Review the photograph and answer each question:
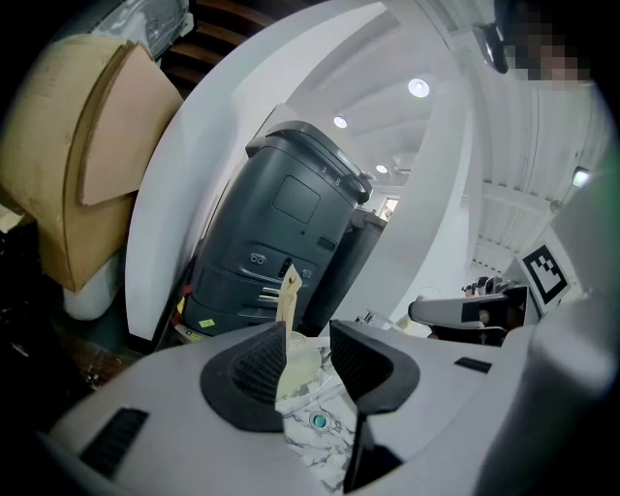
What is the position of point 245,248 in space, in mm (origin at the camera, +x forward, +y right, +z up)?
(469, -212, 3)

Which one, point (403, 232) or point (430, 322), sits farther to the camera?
point (403, 232)

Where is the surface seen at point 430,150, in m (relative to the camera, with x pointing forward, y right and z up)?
(0.541, 0.631, 0.514)

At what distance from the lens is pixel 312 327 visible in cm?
95.6

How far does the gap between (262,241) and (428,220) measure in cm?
65.6

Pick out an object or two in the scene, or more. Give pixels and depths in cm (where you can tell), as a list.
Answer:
- dark grey bin-like machine (281, 232): 50.7 cm
- pale cup (301, 365)
- tan toothbrush (288, 290)

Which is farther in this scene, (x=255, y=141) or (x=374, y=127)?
(x=374, y=127)

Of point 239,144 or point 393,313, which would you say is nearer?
point 393,313

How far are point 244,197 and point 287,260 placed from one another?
272 mm

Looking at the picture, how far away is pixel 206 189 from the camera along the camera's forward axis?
0.604 m

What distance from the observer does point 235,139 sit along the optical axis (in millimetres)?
615

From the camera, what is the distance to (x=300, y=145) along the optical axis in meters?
0.433

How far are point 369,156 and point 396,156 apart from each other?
1.198 m

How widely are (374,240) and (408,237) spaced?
1.169 ft

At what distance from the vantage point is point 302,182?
18.84 inches

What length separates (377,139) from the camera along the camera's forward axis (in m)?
4.354

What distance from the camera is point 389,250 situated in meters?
0.605

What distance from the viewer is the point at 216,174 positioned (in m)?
0.657
